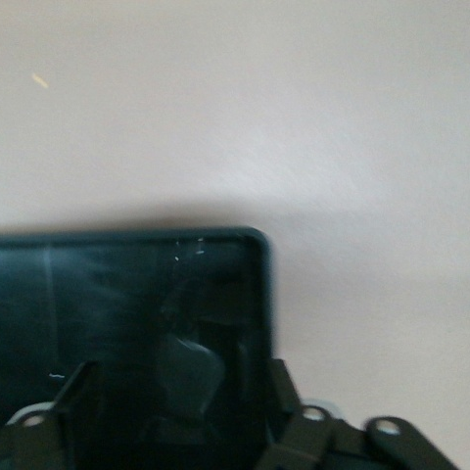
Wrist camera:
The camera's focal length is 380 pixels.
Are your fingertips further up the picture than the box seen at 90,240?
No.

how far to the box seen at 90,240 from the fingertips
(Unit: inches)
The box seen at 90,240 is 5.1in away.

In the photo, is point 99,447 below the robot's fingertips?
Yes.

